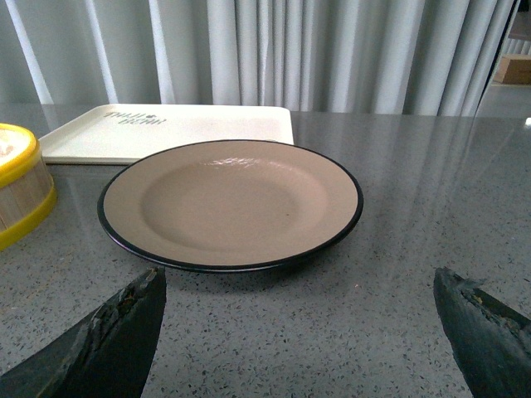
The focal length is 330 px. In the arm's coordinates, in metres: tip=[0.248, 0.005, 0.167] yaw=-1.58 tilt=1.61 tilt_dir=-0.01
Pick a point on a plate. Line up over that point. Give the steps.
Plate: at (228, 204)
Going straight down, the gripper lands: below the picture
Offset right in the picture ≈ -0.048 m
Offset up in the picture ≈ 0.210 m
Picture right, in the arm's axes = (cos(yaw), sin(yaw)) = (cos(-1.58), sin(-1.58)) = (-0.009, -1.000)
Picture up, in the arm's axes = (-sin(yaw), cos(yaw)) = (1.000, -0.009)
Move = offset right × picture right + offset up × picture up = -0.048 × (-0.009, -1.000) + 0.210 × (1.000, -0.009) = (0.210, 0.046) m
Goal = tip + move = (0.248, 0.005) + (0.210, 0.046) = (0.458, 0.051) m
Length of the move = √(0.210² + 0.046²) = 0.215 m
Lined up to begin with (within 0.02 m)? 0.215 ≥ 0.02, so no
